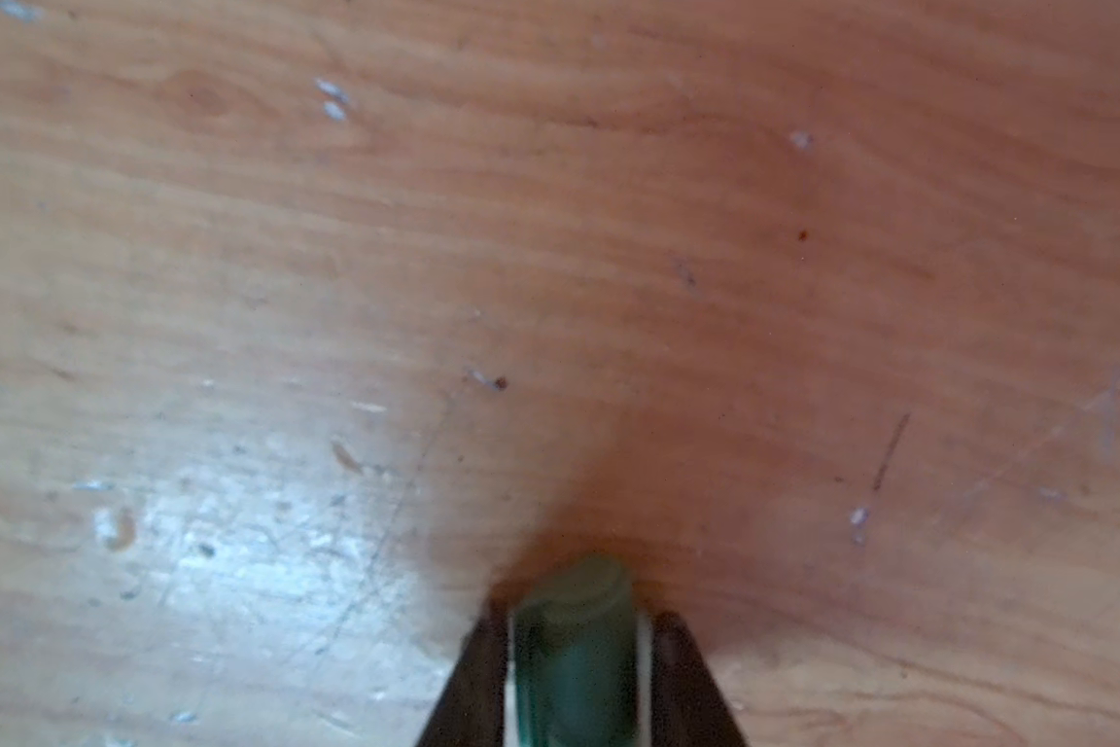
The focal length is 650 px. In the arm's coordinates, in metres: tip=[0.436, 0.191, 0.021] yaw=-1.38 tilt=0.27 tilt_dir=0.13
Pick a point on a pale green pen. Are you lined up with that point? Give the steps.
Pale green pen: at (577, 618)
Where the gripper would land: (572, 650)
Error right in the picture ≈ 0.001 m
Error up in the picture ≈ 0.008 m
Picture right, in the arm's axes = (cos(yaw), sin(yaw)) = (cos(-1.38), sin(-1.38)) = (0.190, -0.982)
Picture up, in the arm's axes = (-sin(yaw), cos(yaw)) = (0.982, 0.190)
Move = error right · picture right + error up · picture up = 0.001 · (0.190, -0.982) + 0.008 · (0.982, 0.190) = (0.008, 0.001) m
New position = tip + move = (0.436, 0.191) + (0.008, 0.001) = (0.444, 0.192) m
Distance to move = √(0.008² + 0.001²) = 0.008 m
Lined up (within 0.02 m)? 0.008 < 0.02, so yes
